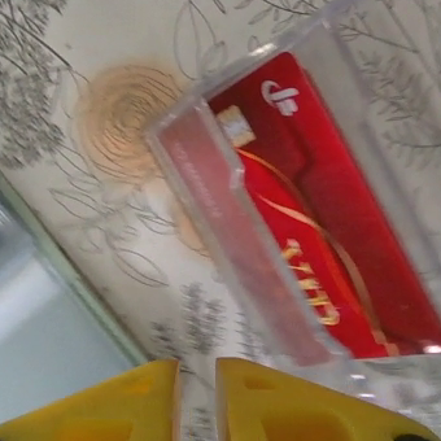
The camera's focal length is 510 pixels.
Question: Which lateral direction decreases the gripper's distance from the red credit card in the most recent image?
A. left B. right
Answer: B. right

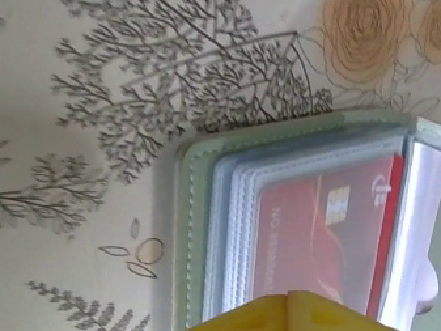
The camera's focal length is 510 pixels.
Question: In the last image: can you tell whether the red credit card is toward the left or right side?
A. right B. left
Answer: A. right

